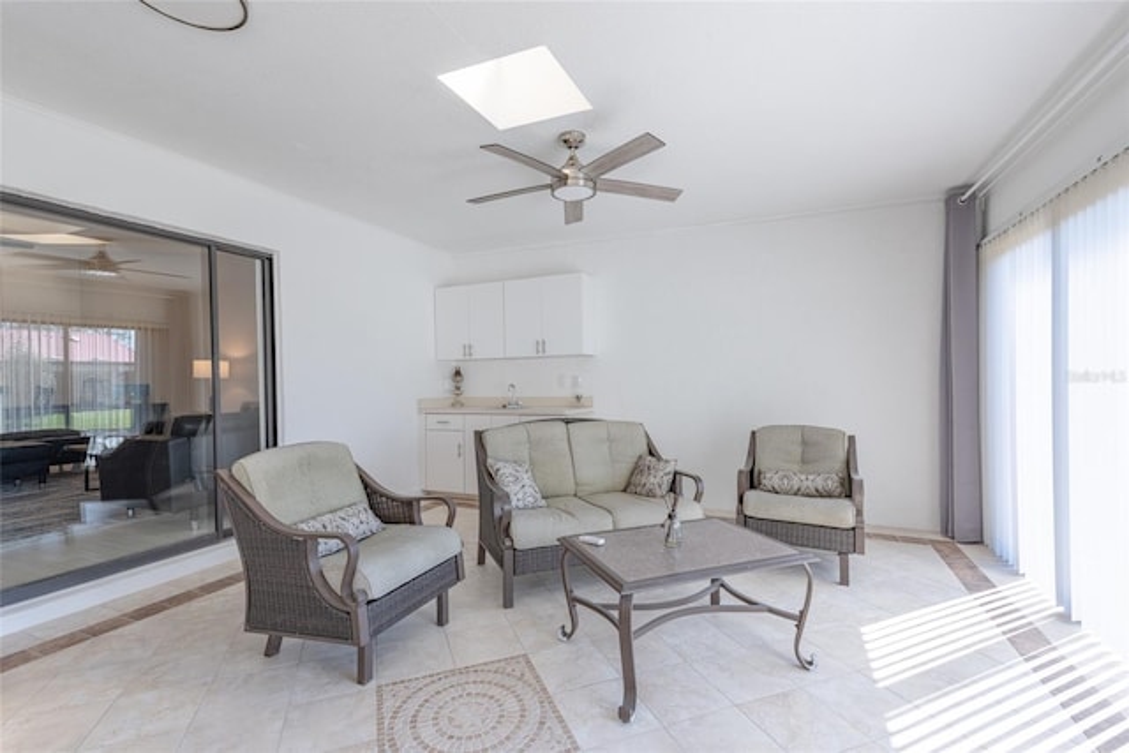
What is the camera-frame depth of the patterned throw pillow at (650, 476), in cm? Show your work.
Edge pixels: (631, 471), (672, 482)
True size across the line of sight ≈ 28.7 cm
Size in the image = √((672 − 631)² + (482 − 471)²) = 42 px
Focal length ≈ 530 px
Depth = focal length × true size ÷ size in the image = 530 × 28.7 ÷ 42 = 362.2 cm
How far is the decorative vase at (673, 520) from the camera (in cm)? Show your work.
Edge pixels: (672, 494), (672, 547)
True size across the line of sight ≈ 24.8 cm
Size in the image = 547 − 494 = 53 px
Depth = focal length × true size ÷ size in the image = 530 × 24.8 ÷ 53 = 248.0 cm
